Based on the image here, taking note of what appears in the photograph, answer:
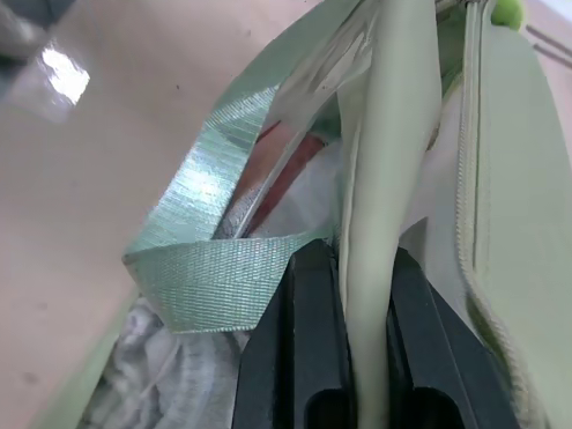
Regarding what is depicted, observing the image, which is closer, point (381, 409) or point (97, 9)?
point (381, 409)

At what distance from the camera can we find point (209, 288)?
0.105 meters

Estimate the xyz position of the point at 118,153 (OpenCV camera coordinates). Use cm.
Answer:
(-8.8, -3.2, 24.3)

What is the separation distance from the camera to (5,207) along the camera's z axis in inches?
8.11

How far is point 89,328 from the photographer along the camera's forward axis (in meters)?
0.195

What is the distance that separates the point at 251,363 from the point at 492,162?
0.233 ft

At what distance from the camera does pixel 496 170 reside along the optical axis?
0.100 m

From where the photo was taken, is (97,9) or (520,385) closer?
(520,385)

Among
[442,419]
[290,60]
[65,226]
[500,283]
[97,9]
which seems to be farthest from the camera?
[97,9]

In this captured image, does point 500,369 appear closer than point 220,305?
Yes

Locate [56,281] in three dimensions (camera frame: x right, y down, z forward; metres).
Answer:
(-0.099, 0.029, 0.200)

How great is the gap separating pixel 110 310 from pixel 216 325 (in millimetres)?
116

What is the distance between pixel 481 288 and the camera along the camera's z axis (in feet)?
0.264

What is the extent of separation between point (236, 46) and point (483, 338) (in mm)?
294

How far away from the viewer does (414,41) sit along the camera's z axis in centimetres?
9.3

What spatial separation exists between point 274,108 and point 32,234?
126 millimetres

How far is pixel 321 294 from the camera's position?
71mm

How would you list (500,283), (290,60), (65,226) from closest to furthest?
(500,283) < (290,60) < (65,226)

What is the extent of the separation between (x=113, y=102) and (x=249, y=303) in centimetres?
19.9

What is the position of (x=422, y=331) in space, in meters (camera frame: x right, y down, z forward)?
(0.020, 0.017, 0.064)

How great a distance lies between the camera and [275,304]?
73 millimetres

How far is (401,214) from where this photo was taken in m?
0.078

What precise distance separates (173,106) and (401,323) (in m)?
0.239
